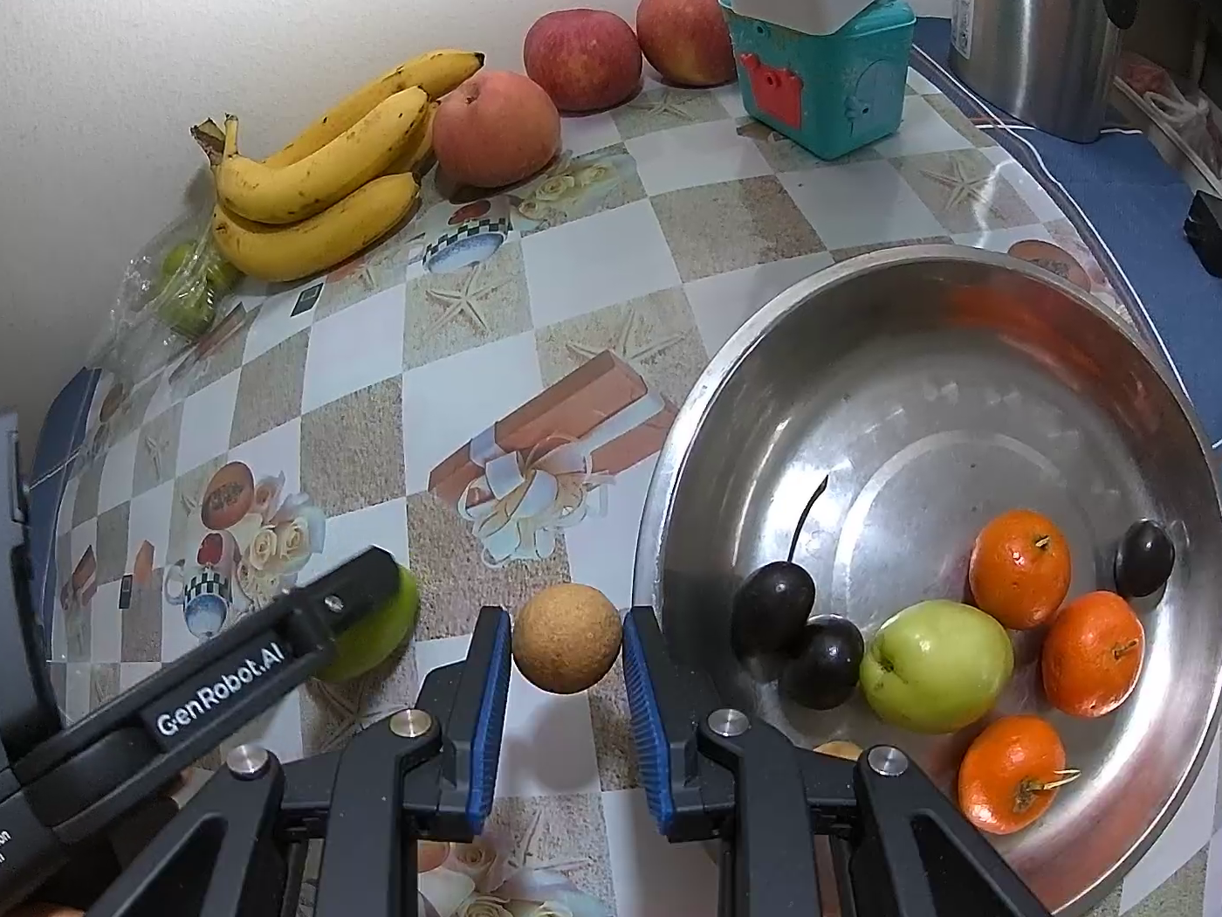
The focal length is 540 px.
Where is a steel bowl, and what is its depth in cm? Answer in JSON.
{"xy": [913, 375], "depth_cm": 16.4}
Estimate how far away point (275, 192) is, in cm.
26.1
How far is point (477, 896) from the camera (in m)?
0.15
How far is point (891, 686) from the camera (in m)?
0.11
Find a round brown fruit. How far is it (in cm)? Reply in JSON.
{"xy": [566, 637], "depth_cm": 11.6}
